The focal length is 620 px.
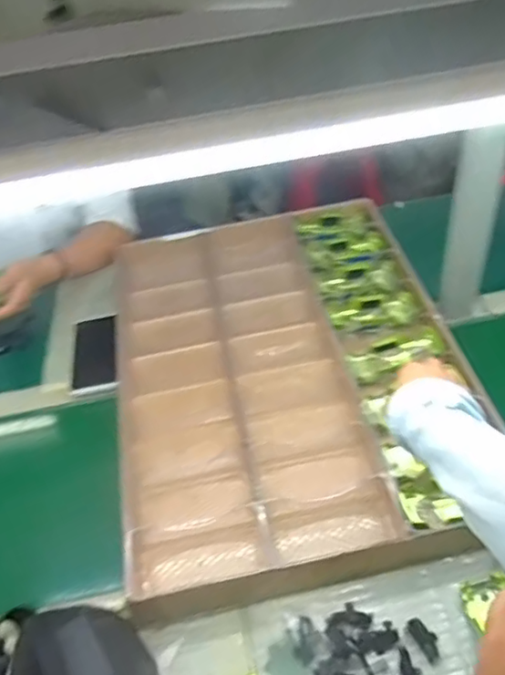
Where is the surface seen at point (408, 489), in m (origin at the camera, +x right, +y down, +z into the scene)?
(0.179, 0.174, 0.692)

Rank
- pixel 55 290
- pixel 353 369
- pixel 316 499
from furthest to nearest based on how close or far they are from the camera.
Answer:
1. pixel 55 290
2. pixel 353 369
3. pixel 316 499

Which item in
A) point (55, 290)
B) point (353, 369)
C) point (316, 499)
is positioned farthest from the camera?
point (55, 290)

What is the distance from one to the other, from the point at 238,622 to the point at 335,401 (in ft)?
1.01

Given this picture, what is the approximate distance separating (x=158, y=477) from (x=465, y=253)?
20.76 inches

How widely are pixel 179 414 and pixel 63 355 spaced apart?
0.27 m

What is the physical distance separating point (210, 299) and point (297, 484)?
0.37 meters

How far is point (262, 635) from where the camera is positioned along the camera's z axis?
0.62 metres

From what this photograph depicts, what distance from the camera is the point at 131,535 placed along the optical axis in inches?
26.31

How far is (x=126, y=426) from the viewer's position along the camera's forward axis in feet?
2.60

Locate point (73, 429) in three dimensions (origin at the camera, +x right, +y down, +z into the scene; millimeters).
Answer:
(-302, 155, 1039)

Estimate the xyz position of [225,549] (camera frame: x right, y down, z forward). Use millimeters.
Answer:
(-31, 246, 705)

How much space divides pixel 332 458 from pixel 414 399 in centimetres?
27.2

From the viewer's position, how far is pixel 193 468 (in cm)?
76.6

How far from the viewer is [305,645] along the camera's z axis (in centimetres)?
60.4

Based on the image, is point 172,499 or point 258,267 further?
point 258,267

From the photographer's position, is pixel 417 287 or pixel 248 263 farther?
pixel 248 263

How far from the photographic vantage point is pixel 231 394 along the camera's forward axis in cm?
82.7

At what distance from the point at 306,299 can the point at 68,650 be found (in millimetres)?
598

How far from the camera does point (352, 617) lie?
0.62 metres

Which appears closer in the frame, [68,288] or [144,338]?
[144,338]

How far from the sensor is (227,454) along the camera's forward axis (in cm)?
77.7

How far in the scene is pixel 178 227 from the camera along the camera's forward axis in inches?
46.45
